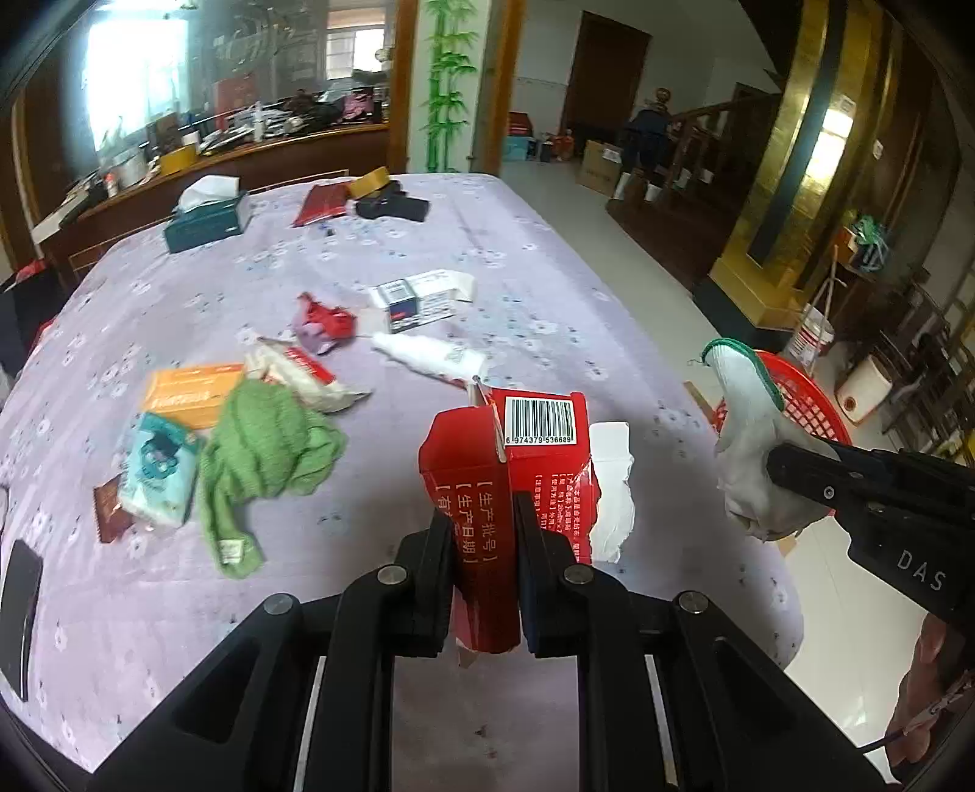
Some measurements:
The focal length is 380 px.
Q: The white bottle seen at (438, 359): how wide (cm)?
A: 2.8 cm
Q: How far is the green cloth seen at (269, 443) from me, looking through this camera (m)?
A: 0.191 m
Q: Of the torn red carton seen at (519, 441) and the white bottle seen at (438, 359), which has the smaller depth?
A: the torn red carton
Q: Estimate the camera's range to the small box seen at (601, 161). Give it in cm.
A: 279.9 cm
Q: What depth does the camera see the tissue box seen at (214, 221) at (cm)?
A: 41.3 cm
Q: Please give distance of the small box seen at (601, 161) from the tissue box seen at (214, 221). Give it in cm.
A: 342.7 cm
